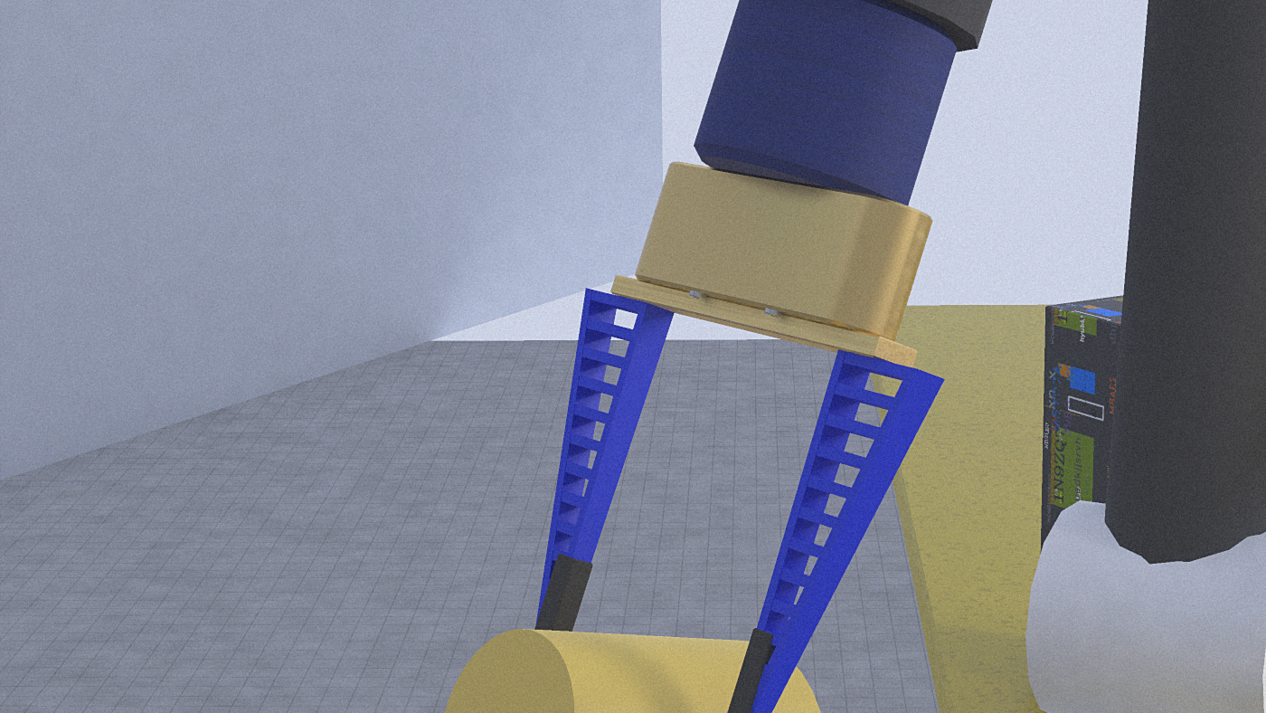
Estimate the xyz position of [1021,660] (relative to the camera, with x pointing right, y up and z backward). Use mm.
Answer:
(208, -163, -1423)

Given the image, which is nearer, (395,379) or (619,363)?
(619,363)

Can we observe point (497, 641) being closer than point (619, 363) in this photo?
Yes

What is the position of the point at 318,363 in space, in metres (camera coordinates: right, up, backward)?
(-0.621, -0.013, -5.239)

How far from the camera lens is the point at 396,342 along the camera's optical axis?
546.4cm

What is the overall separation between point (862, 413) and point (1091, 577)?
374.2 centimetres

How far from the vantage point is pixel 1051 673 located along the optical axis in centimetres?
115.3

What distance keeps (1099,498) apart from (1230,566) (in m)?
0.22

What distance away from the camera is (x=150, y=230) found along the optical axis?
476.4cm

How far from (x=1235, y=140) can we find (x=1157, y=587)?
0.19m

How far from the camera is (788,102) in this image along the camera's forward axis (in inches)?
28.69

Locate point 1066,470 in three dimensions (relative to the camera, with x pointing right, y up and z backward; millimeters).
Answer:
(222, -58, -1356)

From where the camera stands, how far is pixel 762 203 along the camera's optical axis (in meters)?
0.75

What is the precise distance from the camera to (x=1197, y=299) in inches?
44.16

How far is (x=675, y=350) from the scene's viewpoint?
5.44 meters

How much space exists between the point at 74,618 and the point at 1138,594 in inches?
110.54

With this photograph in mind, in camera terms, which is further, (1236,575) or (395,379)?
(395,379)

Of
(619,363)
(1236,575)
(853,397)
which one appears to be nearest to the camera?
(853,397)

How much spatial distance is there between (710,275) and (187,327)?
420.7cm

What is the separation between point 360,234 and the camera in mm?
5318

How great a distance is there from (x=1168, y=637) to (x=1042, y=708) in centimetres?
7.9

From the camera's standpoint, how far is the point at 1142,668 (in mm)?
1128

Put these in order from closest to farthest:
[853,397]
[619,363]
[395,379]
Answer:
[853,397] < [619,363] < [395,379]
